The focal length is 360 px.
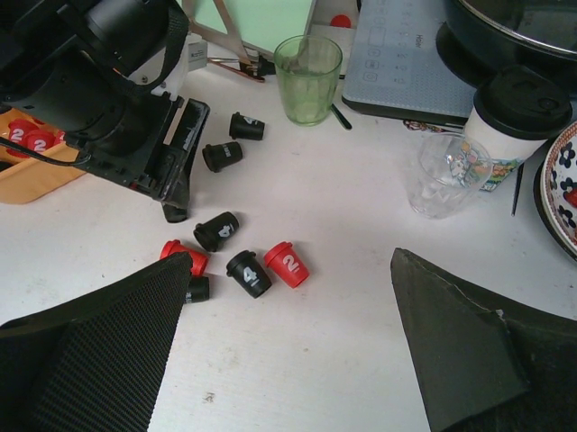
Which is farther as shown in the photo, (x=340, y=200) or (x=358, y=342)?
(x=340, y=200)

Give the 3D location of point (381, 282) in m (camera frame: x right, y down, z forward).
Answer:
(0.095, 0.067, 0.370)

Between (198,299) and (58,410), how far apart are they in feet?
0.94

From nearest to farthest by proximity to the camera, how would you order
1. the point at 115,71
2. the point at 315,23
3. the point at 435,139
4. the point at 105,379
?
the point at 105,379, the point at 115,71, the point at 435,139, the point at 315,23

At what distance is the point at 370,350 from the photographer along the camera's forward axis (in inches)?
13.27

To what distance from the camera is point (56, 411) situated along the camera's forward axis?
7.0cm

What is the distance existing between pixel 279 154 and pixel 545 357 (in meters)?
0.42

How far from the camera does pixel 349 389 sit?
321mm

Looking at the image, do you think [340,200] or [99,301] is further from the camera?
[340,200]

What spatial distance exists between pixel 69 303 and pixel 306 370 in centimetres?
27.6

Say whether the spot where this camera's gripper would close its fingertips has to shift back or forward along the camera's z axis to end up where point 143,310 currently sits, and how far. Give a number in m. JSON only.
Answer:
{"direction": "back", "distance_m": 0.043}

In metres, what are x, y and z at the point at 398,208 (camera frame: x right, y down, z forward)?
(0.125, -0.012, 0.413)

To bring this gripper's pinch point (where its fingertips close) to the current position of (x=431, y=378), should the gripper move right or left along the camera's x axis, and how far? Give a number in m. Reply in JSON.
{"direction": "right", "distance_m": 0.049}

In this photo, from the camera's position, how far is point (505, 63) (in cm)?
37.9

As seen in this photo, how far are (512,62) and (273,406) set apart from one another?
42.1 cm

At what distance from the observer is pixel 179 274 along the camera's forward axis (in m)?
0.14

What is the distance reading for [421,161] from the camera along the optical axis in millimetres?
381

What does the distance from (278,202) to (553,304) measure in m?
0.31

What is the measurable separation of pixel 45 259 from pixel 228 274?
21.9 centimetres

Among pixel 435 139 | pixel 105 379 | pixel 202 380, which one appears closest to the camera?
pixel 105 379

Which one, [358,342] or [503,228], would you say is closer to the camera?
[358,342]

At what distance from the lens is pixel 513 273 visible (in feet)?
1.22

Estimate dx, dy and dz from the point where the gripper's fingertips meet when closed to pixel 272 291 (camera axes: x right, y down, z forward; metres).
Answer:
(-0.013, 0.058, 0.220)

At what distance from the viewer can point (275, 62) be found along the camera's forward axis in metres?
0.42

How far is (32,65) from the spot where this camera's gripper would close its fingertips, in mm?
202

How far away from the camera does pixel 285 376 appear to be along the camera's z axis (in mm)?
328

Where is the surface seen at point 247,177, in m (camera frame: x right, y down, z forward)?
(-0.054, -0.051, 0.442)
